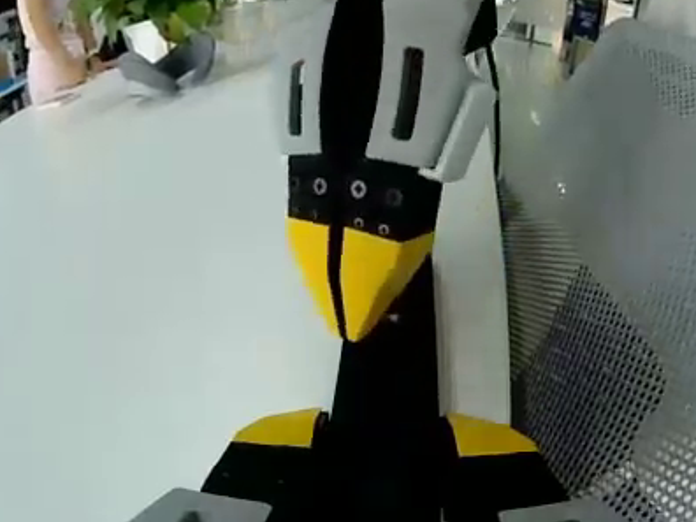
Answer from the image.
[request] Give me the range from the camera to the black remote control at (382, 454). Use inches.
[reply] 3.9 in
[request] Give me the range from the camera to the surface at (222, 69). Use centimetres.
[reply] 59.0 cm
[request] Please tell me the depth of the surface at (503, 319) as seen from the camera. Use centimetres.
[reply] 16.5 cm
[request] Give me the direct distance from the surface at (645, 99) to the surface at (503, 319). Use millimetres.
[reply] 153 mm
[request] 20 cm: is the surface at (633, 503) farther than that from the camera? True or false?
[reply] false
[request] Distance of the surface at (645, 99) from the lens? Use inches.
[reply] 5.7 in
